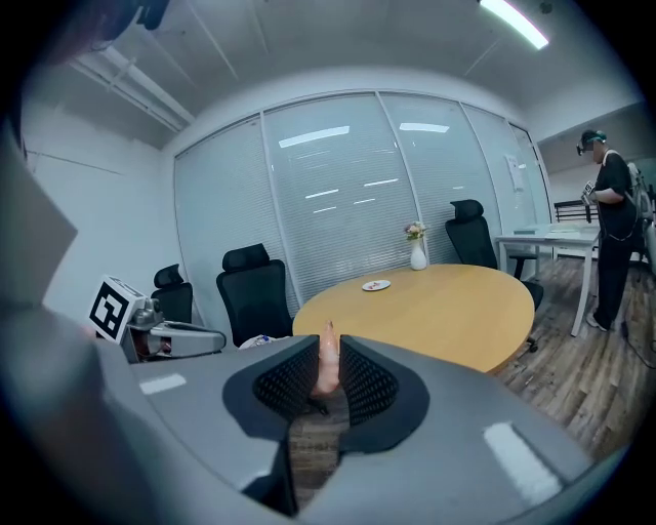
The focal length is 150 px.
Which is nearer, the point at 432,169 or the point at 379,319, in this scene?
the point at 379,319

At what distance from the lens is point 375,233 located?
1.15 m

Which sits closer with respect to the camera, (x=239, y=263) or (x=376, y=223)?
(x=239, y=263)

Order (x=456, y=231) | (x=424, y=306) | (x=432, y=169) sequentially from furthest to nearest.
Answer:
(x=432, y=169)
(x=456, y=231)
(x=424, y=306)

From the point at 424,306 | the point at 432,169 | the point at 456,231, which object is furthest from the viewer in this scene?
the point at 432,169

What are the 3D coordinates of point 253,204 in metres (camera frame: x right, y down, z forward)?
(-0.611, -0.447, 1.127)

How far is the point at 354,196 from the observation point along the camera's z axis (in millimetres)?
1127

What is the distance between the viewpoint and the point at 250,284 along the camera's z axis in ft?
3.35

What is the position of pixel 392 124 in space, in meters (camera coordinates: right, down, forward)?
(0.543, -1.191, 1.043)

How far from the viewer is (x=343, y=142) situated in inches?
42.50

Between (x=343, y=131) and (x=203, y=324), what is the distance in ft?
7.24

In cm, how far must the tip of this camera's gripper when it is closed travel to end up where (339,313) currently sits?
51.8

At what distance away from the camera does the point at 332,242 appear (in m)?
1.17

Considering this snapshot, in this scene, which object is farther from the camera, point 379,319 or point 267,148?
point 267,148

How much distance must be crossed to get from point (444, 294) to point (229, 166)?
173.3 cm

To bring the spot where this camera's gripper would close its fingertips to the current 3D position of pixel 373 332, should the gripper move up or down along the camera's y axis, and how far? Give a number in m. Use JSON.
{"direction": "down", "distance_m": 0.157}

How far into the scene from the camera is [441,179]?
1081 mm

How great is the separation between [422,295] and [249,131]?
1781 mm

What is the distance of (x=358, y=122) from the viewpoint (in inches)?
41.56

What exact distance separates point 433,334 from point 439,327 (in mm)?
37

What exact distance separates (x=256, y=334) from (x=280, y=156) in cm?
138.9

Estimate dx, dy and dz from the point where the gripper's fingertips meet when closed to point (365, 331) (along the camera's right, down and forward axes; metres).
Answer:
(0.113, 0.161, 0.327)

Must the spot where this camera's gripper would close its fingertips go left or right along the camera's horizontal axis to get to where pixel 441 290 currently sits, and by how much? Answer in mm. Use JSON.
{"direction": "right", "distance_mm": 458}

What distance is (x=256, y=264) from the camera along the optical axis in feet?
3.46

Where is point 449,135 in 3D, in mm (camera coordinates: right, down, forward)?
(1163, -1214, 1031)

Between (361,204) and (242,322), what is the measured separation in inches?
48.48

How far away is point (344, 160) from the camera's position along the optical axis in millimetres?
1097
